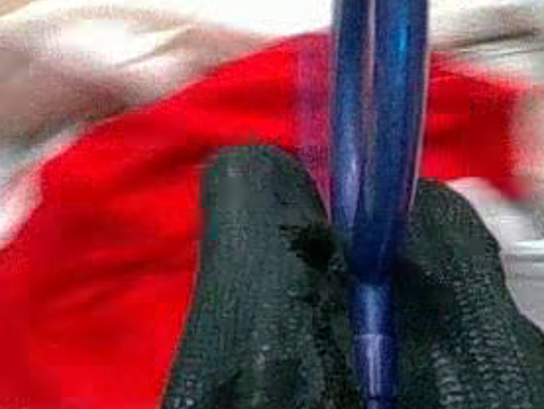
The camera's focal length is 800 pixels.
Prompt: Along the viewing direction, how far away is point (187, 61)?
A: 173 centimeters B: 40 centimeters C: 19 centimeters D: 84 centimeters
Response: B

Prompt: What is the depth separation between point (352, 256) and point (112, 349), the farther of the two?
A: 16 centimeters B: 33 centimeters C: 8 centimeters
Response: A

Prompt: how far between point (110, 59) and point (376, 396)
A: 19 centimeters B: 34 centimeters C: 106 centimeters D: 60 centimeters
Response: B

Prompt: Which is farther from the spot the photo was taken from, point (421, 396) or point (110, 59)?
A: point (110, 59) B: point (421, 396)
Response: A

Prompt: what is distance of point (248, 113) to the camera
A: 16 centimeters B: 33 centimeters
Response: B

